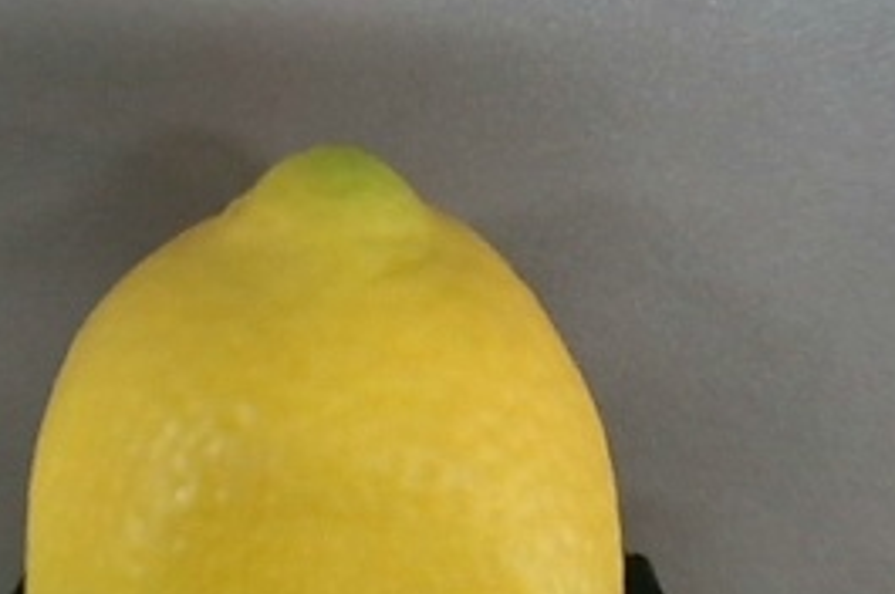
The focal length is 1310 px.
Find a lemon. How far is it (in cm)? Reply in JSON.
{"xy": [325, 521], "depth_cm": 11.5}
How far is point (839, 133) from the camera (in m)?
0.17
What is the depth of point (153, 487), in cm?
11.6
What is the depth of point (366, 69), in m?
0.17
